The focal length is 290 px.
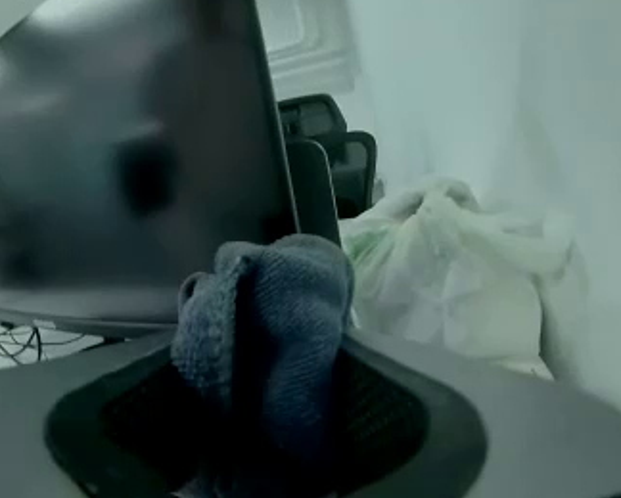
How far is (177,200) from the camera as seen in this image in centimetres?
19.6

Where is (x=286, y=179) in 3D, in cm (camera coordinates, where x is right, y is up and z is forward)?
(-1.6, 4.7, 18.9)

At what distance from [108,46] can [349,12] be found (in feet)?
9.836

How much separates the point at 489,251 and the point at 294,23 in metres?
3.266

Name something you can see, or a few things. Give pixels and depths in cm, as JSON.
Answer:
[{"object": "white bag", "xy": [460, 249], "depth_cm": 30.2}]

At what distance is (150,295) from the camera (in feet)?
0.737

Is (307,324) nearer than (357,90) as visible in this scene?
Yes

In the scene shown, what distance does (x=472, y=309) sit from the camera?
0.920 feet

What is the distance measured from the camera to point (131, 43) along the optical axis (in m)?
0.160

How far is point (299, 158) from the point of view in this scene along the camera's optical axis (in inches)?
10.00

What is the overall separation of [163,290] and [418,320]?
0.243m

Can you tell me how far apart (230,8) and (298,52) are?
9.921 ft

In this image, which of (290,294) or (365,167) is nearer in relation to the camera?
(290,294)

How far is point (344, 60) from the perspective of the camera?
272.3cm

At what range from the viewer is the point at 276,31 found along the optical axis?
8.379 ft

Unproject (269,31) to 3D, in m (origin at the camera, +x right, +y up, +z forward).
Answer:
(-0.404, 2.373, 2.570)

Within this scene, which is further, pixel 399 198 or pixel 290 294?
pixel 399 198

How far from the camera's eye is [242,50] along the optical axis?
16.0 centimetres
